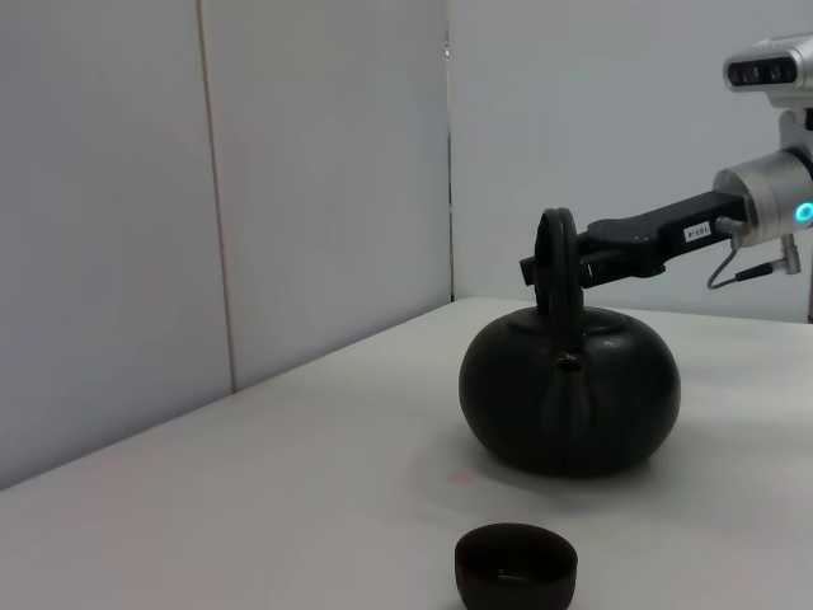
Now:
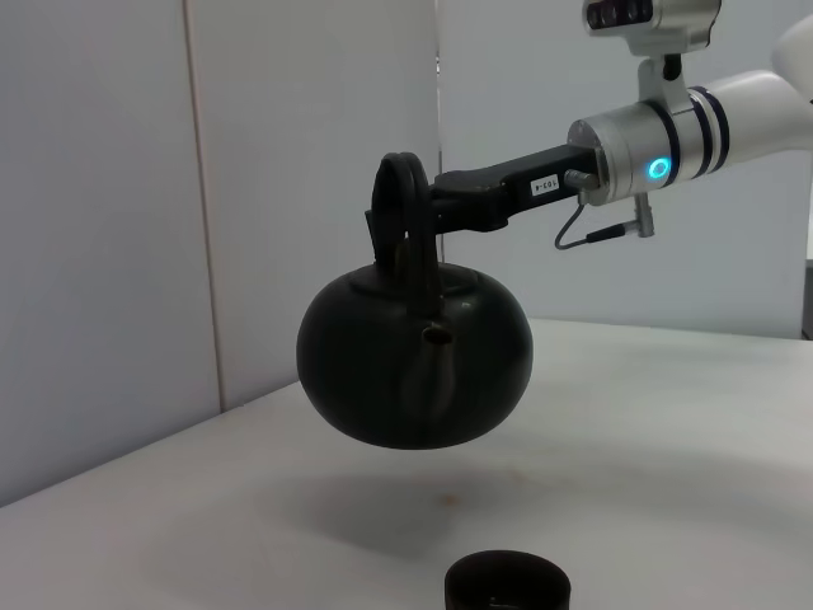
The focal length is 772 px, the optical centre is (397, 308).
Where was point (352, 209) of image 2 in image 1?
[362, 193]
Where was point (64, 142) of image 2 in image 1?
[80, 125]
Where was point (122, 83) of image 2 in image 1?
[137, 66]
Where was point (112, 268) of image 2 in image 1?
[127, 250]
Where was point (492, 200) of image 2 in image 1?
moved
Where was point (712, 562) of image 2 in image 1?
[715, 538]
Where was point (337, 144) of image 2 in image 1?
[347, 128]
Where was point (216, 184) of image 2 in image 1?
[228, 168]
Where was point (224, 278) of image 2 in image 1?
[236, 261]
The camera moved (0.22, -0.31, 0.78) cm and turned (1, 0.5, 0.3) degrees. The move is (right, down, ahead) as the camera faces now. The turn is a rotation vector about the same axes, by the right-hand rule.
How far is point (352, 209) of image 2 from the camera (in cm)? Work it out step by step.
Match in image 1: (362, 193)
Lens distortion: small
Without the rotation = (362, 193) rotated by (-1, -0.5, -0.3) degrees = (355, 207)
Parallax in x = 355 - 352 = 3 px, too small to triangulate
Depth ≈ 78.7 cm
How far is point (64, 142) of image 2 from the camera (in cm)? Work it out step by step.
Match in image 1: (80, 125)
Lens distortion: small
Without the rotation = (80, 125) rotated by (-1, -0.5, -0.3) degrees = (72, 140)
Parallax in x = 72 - 64 = 8 px, too small to triangulate
Depth ≈ 50.5 cm
